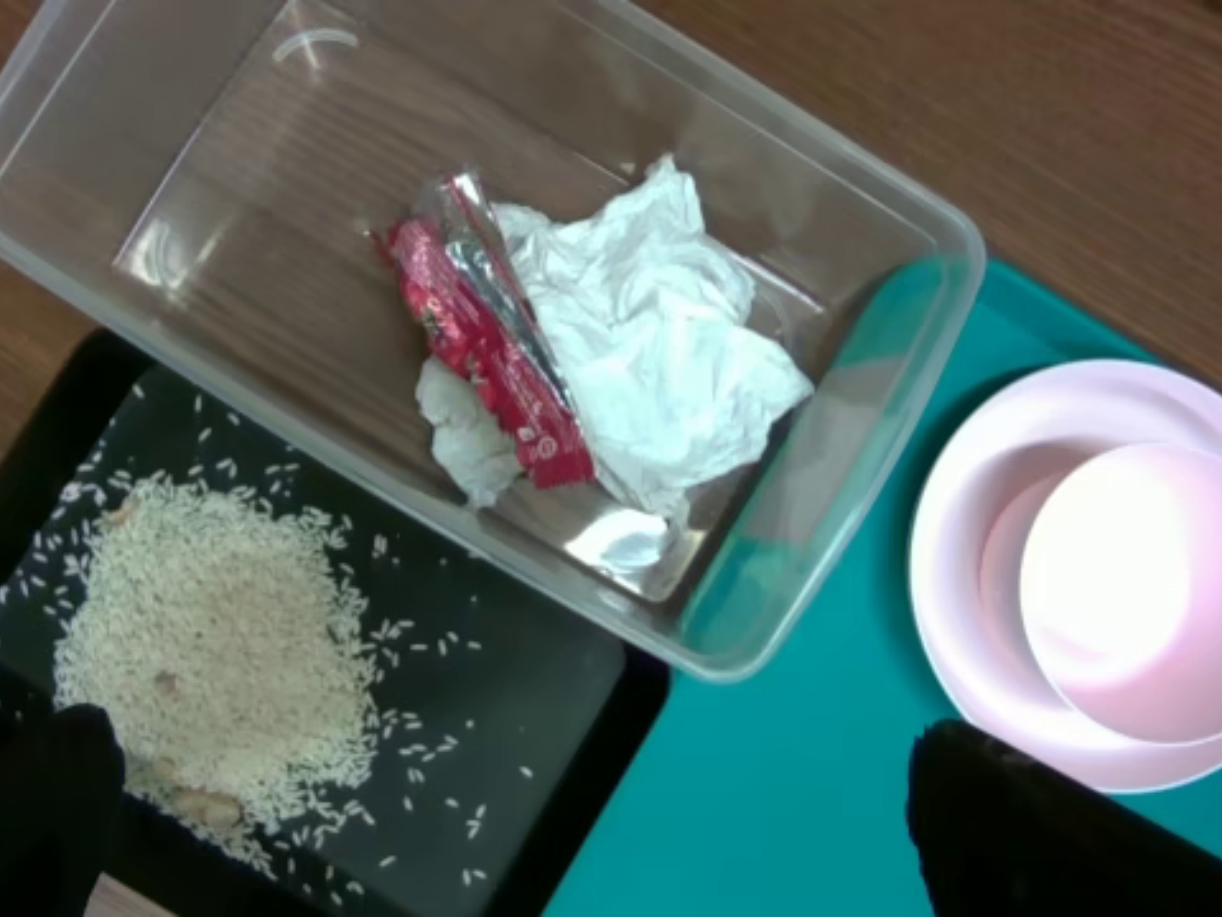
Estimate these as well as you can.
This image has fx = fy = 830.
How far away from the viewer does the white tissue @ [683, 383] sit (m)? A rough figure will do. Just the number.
0.35
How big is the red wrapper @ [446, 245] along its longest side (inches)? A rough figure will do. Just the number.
5
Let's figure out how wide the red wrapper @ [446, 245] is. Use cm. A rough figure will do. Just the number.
4
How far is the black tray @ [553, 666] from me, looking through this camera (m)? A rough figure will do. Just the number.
0.36
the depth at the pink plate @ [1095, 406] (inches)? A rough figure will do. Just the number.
15
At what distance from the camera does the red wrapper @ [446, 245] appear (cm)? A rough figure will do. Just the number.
32
